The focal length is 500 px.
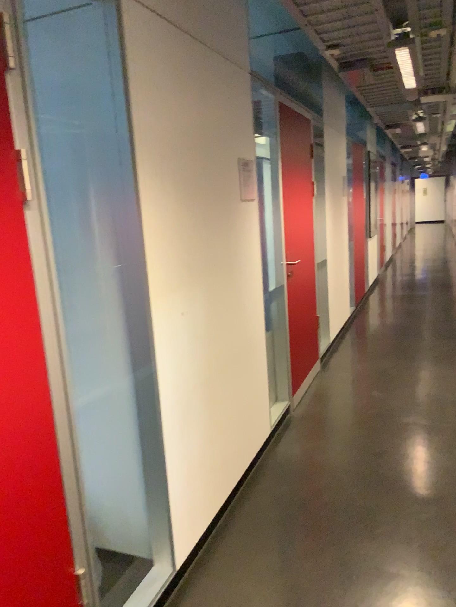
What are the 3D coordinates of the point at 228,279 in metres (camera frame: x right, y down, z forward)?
(0.01, -0.08, 2.47)

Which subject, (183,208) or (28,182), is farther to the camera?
(183,208)

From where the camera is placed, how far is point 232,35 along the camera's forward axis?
100 inches

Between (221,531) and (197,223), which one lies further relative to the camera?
(221,531)

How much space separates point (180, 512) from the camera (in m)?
2.00

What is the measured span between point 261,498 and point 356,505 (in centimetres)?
47

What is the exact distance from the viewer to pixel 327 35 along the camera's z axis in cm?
273

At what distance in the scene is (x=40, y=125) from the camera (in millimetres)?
1840

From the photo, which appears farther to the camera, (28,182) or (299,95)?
(299,95)

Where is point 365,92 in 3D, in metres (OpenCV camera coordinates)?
(1.19, -1.76, 4.32)

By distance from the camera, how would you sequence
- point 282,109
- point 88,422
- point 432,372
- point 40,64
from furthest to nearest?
1. point 432,372
2. point 282,109
3. point 88,422
4. point 40,64

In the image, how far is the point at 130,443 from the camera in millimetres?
1961

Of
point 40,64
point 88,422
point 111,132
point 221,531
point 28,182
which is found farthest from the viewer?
point 221,531

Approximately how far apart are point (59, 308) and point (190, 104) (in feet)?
3.22

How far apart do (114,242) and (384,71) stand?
2657mm

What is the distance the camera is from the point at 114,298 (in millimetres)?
1854

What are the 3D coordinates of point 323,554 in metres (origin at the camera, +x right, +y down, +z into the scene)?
(0.40, 1.08, 2.10)

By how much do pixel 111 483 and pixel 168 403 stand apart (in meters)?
0.45

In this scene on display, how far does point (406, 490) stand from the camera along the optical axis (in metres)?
2.50

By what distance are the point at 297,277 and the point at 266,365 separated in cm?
97

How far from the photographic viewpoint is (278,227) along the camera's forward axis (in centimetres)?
343

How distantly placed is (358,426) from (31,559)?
2.42m

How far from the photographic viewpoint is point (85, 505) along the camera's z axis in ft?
6.89
